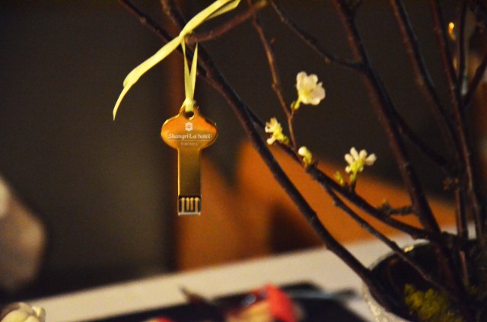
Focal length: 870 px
The real-world length of the gold key-shaped usb drive comes to approximately 5.9 cm.
Width-wise, the white blossom @ 308,90 comes in at 1.6 cm.
The physical width of the yellow ribbon @ 189,79 comes out to 0.6 cm.
The thin twig @ 371,208 is roughly 0.5 cm across.
